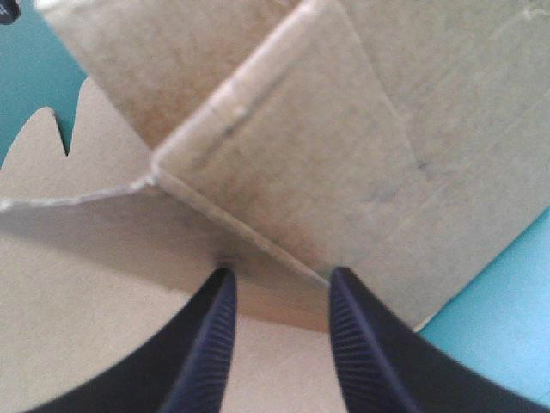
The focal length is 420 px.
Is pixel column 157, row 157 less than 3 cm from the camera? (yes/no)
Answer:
No
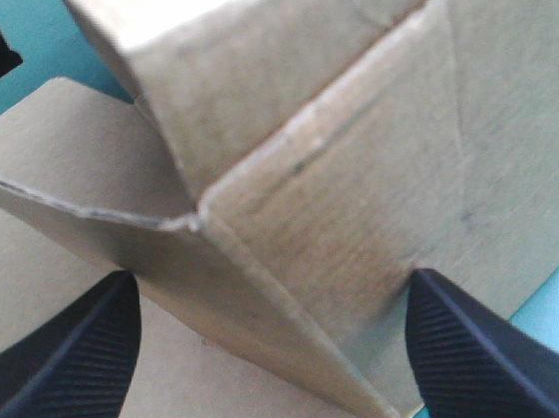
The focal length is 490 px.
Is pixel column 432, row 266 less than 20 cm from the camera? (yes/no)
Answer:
Yes
